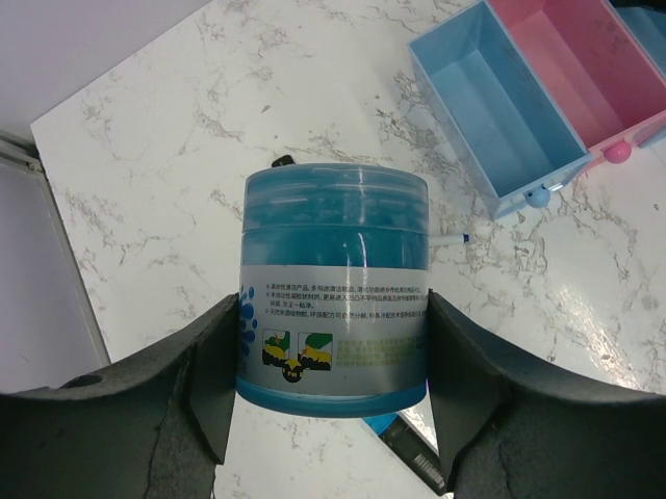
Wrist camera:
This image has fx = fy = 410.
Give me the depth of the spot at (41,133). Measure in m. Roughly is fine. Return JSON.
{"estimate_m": 0.53}
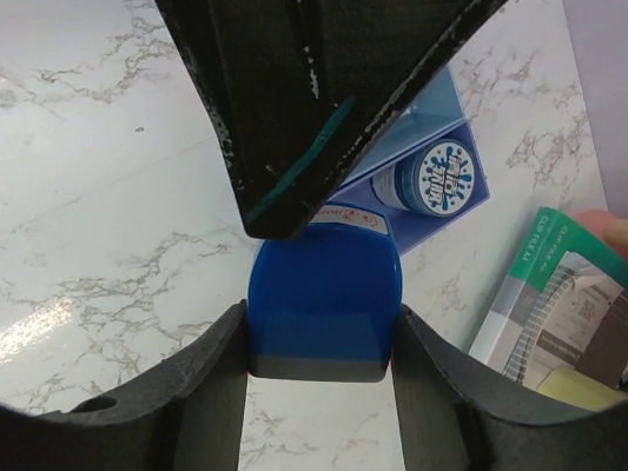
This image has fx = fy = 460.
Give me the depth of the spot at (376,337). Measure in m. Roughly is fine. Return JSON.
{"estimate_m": 0.13}
